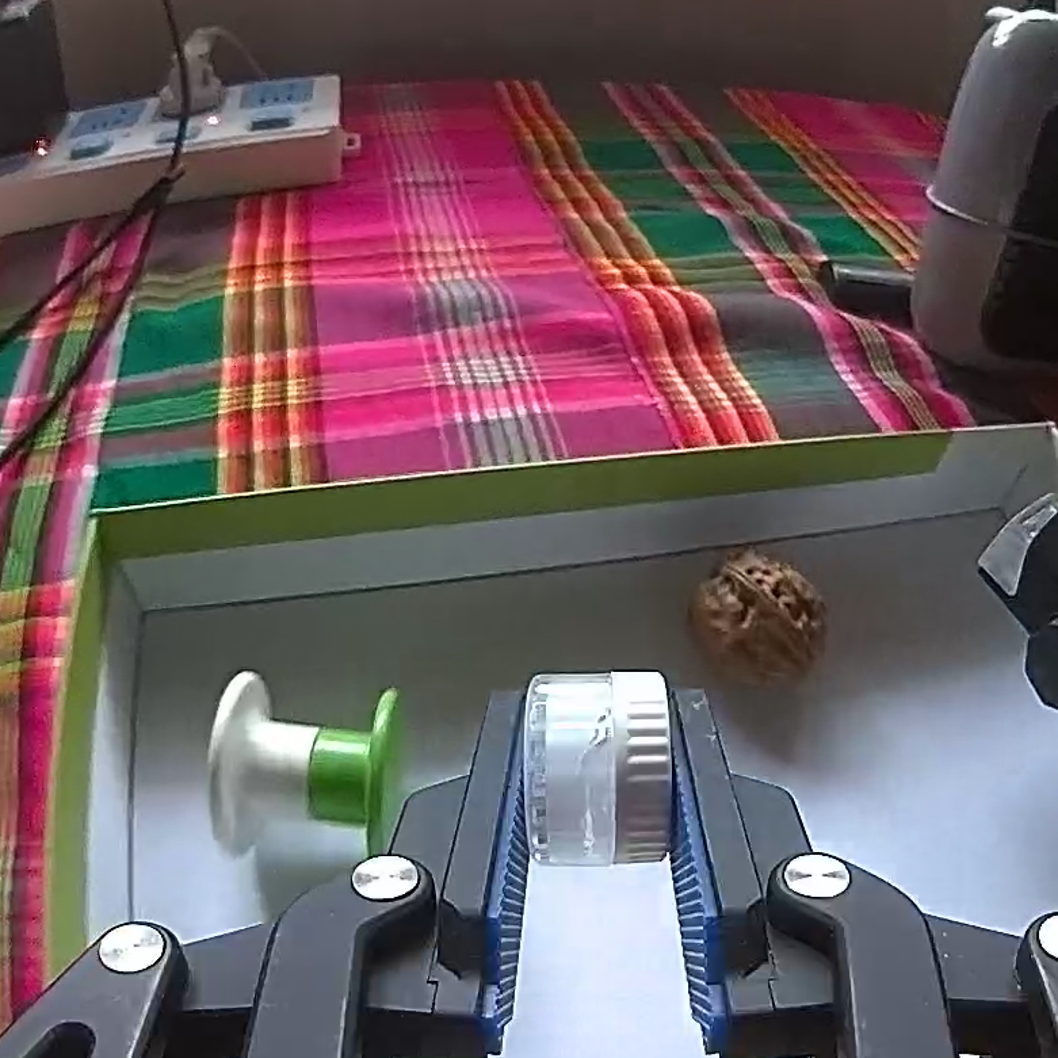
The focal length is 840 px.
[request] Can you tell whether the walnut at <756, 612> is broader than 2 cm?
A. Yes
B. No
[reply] A.
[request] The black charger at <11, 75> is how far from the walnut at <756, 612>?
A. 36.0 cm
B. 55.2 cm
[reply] A.
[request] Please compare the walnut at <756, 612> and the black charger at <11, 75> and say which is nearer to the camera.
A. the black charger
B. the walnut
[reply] B.
